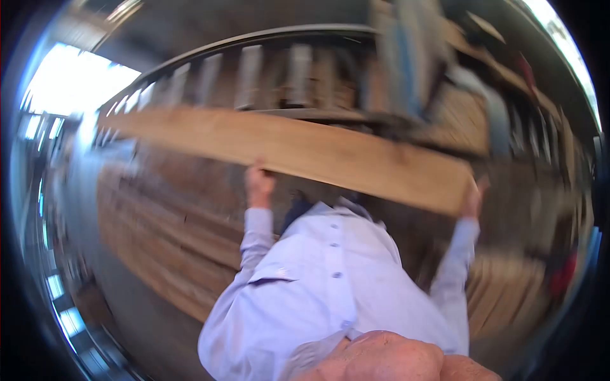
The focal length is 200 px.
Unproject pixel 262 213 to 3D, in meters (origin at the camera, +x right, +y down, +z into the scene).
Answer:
(-0.132, 0.087, 0.539)

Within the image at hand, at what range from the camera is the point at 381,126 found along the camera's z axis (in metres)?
0.604

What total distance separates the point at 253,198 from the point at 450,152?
0.675 m

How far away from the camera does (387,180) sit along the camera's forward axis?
1.646 feet

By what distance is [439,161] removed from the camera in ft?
1.600

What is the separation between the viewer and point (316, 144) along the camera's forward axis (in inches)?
21.80

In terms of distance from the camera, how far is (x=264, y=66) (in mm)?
643

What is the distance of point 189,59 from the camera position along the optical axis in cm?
66.2

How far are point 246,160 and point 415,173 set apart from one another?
49.9 centimetres

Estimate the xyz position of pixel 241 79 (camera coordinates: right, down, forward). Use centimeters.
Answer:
(-26.0, -39.7, 64.3)

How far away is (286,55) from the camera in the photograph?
2.086 feet

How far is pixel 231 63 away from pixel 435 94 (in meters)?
0.738

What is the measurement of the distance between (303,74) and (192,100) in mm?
477

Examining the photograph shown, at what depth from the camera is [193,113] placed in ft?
2.181

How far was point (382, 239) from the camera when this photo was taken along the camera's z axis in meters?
0.393

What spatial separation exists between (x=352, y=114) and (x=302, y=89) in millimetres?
199

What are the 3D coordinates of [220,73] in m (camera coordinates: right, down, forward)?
(-0.365, -0.449, 0.650)
